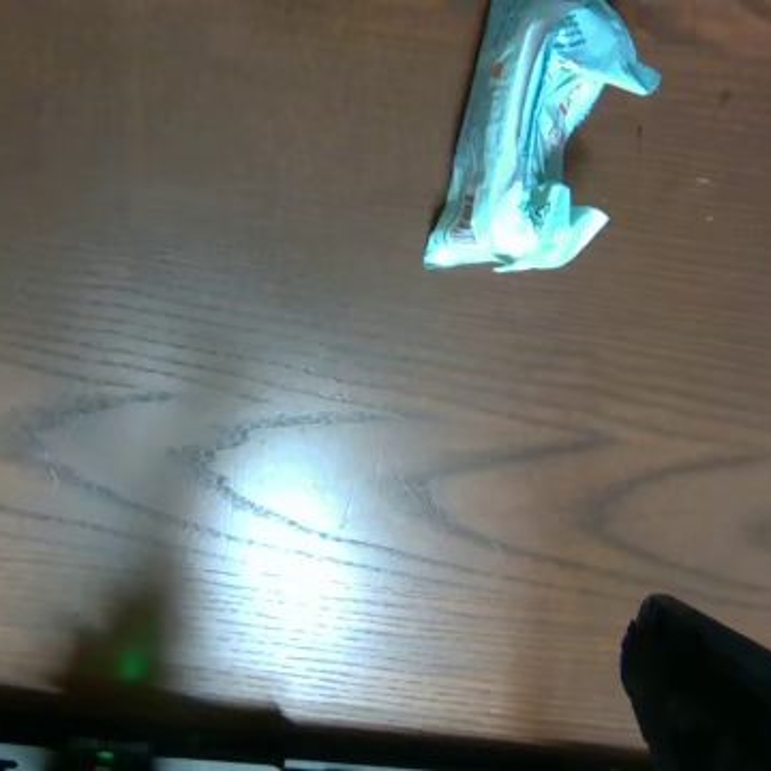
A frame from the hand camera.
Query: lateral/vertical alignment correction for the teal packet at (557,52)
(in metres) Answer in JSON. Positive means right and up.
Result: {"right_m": 0.095, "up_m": 0.071}
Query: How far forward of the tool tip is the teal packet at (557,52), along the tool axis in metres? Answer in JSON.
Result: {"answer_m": 0.203}
